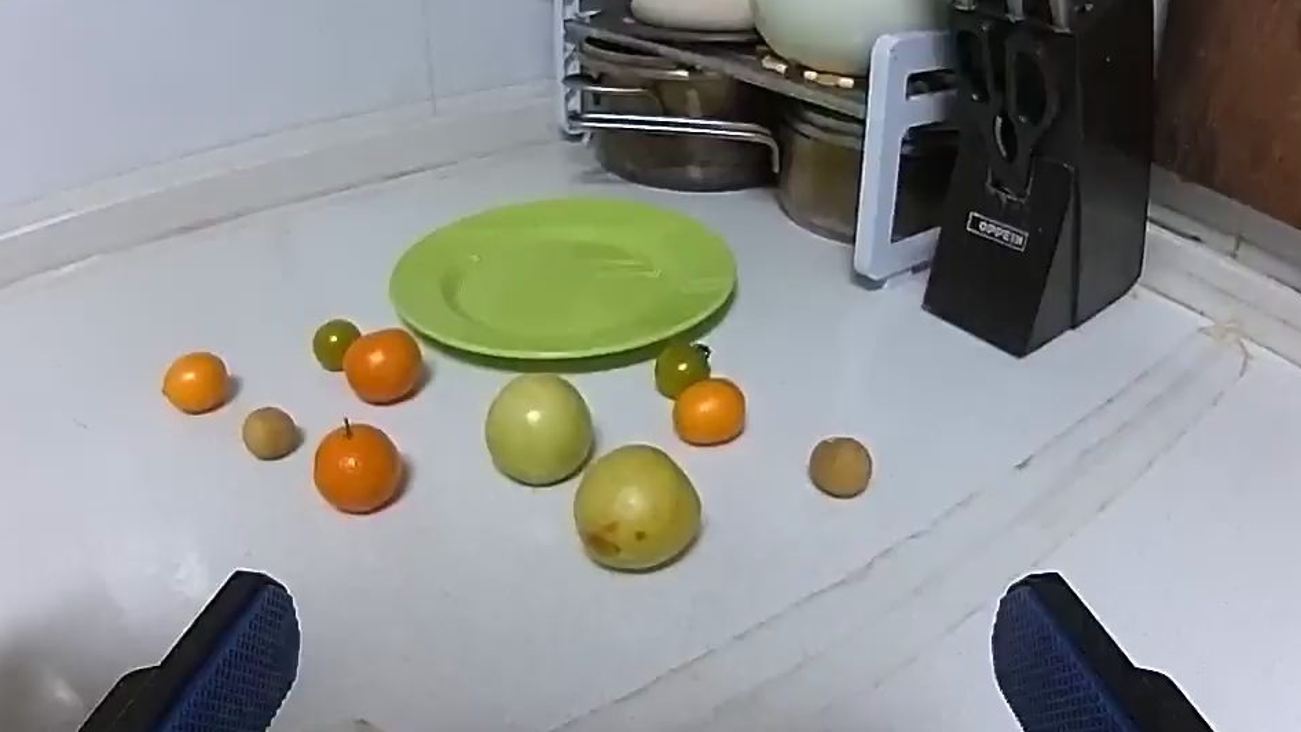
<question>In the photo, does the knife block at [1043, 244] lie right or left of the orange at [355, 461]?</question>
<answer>Right.</answer>
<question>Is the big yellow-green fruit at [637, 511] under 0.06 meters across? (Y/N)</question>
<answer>Y.</answer>
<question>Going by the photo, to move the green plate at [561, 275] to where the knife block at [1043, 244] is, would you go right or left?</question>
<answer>Right.</answer>
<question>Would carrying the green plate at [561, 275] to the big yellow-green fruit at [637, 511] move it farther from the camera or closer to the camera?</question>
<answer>Closer.</answer>
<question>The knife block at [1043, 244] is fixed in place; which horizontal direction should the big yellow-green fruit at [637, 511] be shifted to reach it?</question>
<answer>Right.</answer>
